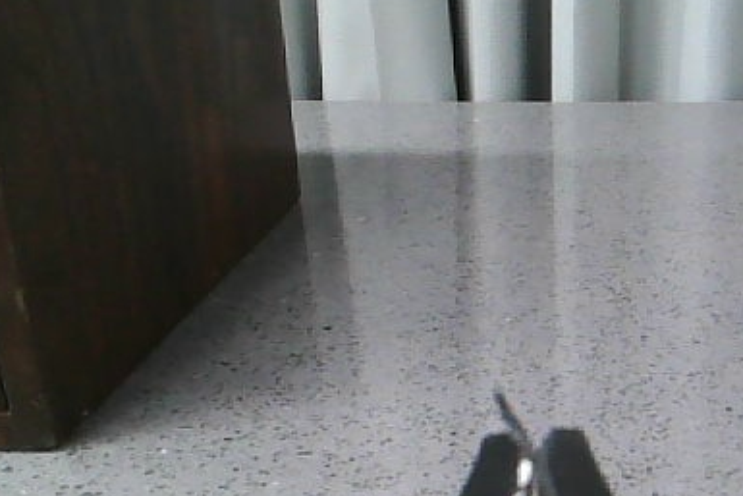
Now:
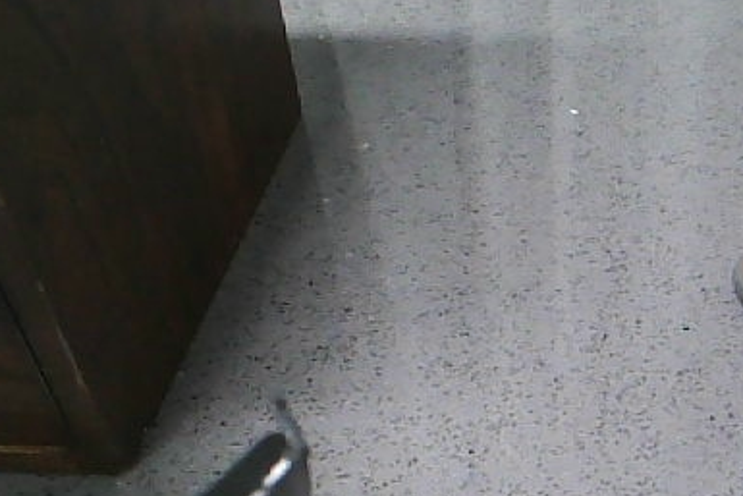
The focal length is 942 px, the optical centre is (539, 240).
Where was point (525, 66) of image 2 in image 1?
[528, 171]
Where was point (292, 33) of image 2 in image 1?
[300, 150]
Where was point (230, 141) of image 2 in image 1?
[223, 170]
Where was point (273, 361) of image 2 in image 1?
[239, 365]
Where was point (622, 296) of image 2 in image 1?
[625, 319]
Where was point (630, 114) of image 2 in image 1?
[632, 200]
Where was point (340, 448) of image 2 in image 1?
[304, 431]
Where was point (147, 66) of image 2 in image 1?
[147, 34]
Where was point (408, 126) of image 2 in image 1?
[406, 207]
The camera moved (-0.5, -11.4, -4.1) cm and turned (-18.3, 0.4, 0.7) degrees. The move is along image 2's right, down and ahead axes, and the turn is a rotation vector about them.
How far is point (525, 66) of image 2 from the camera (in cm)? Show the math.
In image 1: (528, 171)
Lens distortion: small
Corrected for the turn = (528, 171) rotated by (18.3, -0.4, -0.7) degrees = (517, -150)
Disparity in y = -150 - 66 = -216 px
Pixels from centre = -150 - 240 = -390 px
Depth = (focal length × move down - pixels from centre × move ahead) / disparity = (942 × (-11.4) - (-390) × (-4.1)) / (-216) = (-10738.8 - 1599) / (-216) = -12337.8 / (-216) = 57.1 cm
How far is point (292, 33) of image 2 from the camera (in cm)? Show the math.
In image 1: (300, 150)
Lens distortion: small
Corrected for the turn = (300, 150) rotated by (18.3, -0.4, -0.7) degrees = (269, -172)
Disparity in y = -172 - 33 = -205 px
Pixels from centre = -172 - 240 = -412 px
Depth = (focal length × move down - pixels from centre × move ahead) / disparity = (942 × (-11.4) - (-412) × (-4.1)) / (-205) = (-10738.8 - 1689.2) / (-205) = -12428 / (-205) = 60.6 cm
